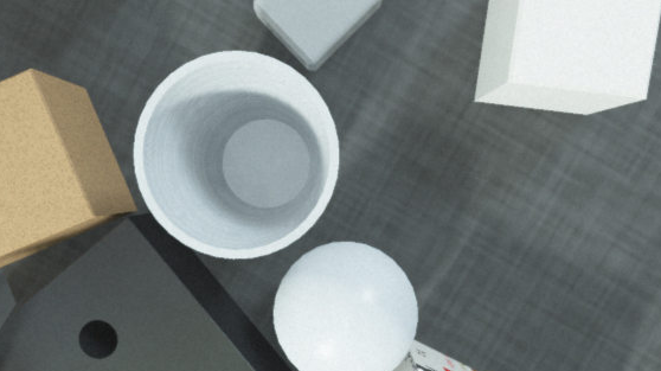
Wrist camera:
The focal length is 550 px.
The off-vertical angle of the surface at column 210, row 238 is 8°.
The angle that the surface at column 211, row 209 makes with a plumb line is 7°.
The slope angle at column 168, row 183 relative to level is 83°.
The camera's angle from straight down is 1°.
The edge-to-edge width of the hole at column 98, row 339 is 1.7cm.
